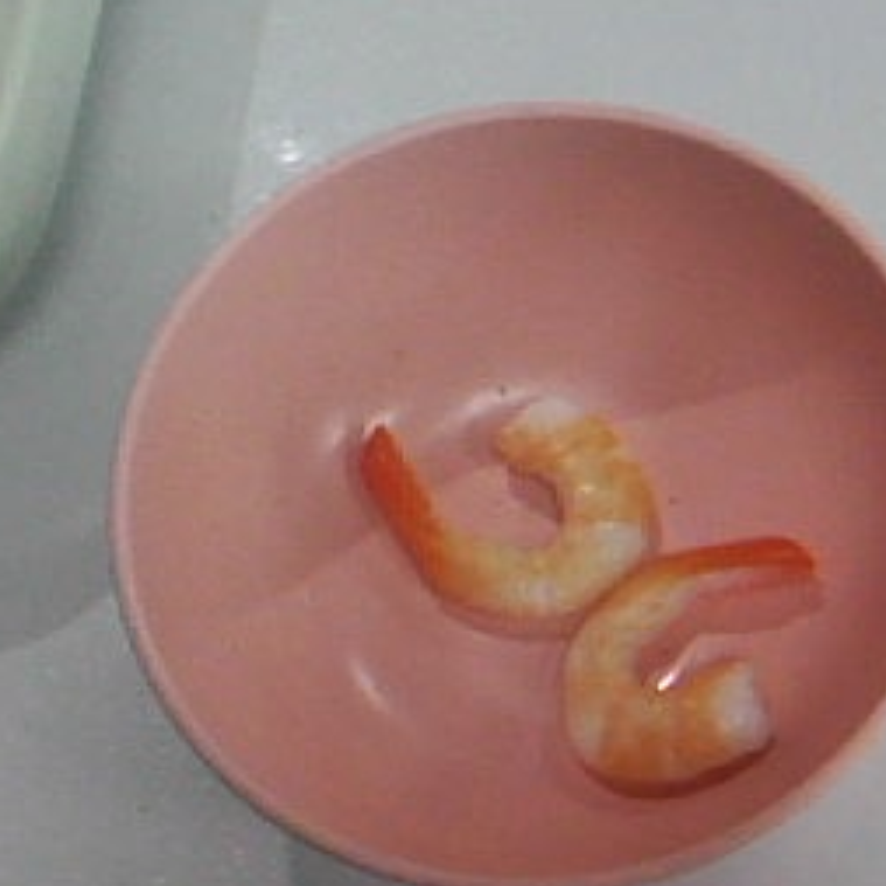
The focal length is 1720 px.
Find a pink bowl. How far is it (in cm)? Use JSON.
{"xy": [621, 264], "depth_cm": 30.9}
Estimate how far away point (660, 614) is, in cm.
30.8
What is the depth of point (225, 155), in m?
0.363
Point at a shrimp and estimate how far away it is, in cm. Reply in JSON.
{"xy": [649, 737], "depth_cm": 29.5}
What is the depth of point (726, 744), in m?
0.290
